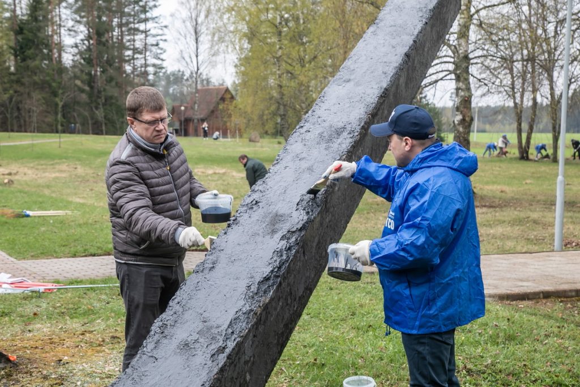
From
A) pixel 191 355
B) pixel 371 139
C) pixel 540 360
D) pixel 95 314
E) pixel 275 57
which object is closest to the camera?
pixel 191 355

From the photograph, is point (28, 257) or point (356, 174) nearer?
point (356, 174)

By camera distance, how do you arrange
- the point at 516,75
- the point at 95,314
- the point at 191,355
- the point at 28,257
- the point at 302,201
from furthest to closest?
the point at 516,75 → the point at 28,257 → the point at 95,314 → the point at 302,201 → the point at 191,355

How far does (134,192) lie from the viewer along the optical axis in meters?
3.19

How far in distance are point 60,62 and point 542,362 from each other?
47.2 metres

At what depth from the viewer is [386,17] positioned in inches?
160

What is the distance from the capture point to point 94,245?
1062cm

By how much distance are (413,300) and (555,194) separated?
18.0 m

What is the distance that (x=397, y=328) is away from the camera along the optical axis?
281cm

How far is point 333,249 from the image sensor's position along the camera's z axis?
2951 mm

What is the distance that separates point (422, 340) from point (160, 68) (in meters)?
49.4

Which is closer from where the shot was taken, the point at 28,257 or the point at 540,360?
the point at 540,360

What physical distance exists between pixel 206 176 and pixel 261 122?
550 cm

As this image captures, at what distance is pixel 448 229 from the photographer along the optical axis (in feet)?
8.66

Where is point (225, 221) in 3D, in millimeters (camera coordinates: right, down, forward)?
(-385, 166, 3625)

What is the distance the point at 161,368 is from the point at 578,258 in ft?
27.1

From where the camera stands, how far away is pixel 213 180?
72.0ft

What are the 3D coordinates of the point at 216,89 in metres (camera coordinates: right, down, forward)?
(-7.92, -11.10, 64.75)

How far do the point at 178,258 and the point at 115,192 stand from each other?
21.1 inches

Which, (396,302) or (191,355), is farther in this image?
(396,302)

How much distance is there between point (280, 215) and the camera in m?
2.79

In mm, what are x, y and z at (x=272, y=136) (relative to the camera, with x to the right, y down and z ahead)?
(-1389, -4453, 47062)

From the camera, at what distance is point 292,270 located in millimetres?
2619
